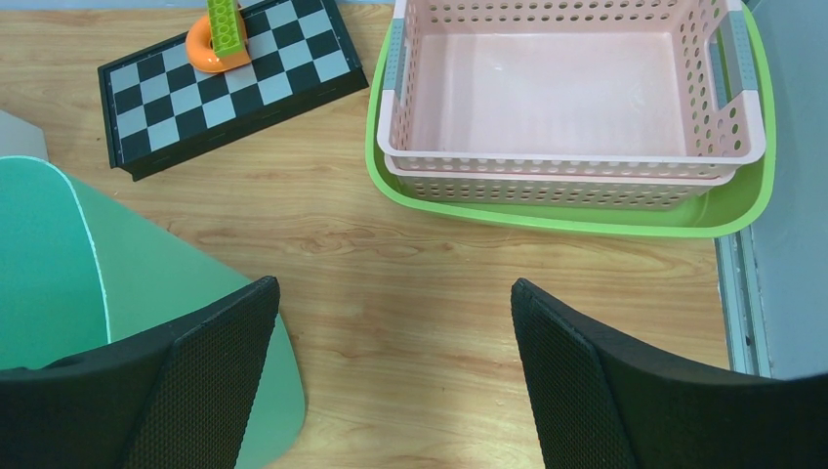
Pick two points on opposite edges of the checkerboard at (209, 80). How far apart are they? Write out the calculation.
True size ≈ 31.3 cm
Edge pixels: (105, 116), (346, 35)
Size in the image = sqrt((346 - 105)^2 + (116 - 35)^2) = 254 px
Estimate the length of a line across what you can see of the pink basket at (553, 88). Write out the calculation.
True size ≈ 29.6 cm
Edge pixels: (383, 91), (757, 91)
Size in the image = 757 - 383 = 374 px
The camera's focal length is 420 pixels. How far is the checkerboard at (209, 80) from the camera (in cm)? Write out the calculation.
Distance from the camera = focal length * true size / size in the image = 420 * 31.3 / 254 = 51.8 cm
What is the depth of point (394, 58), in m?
0.379
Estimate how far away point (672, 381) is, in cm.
5.8
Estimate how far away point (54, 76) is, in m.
0.594
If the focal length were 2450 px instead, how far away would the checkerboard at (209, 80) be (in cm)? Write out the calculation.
Distance from the camera = focal length * true size / size in the image = 2450 * 31.3 / 254 = 301.9 cm
